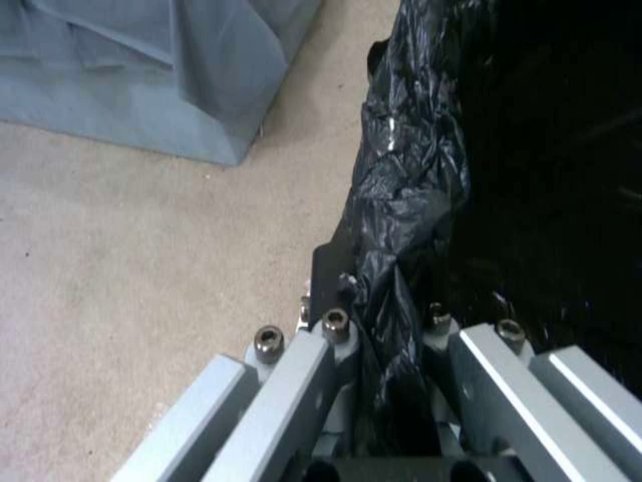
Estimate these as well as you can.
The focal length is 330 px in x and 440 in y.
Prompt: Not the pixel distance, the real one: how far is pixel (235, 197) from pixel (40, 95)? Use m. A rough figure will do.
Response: 0.49 m

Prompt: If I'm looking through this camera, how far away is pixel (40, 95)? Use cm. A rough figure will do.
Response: 70 cm

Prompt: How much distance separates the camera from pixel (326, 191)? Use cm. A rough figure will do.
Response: 56 cm

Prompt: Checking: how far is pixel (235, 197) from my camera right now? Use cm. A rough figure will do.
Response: 60 cm

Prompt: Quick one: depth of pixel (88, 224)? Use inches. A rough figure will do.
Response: 25 in

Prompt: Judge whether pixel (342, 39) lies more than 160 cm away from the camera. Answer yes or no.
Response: no

